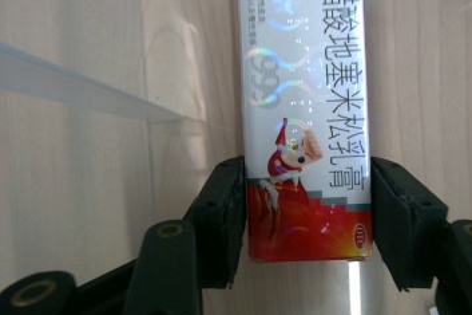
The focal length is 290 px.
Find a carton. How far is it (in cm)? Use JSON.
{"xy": [306, 101], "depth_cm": 8.9}
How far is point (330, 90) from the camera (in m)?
0.090
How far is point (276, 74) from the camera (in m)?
0.091
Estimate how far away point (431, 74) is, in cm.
11.8
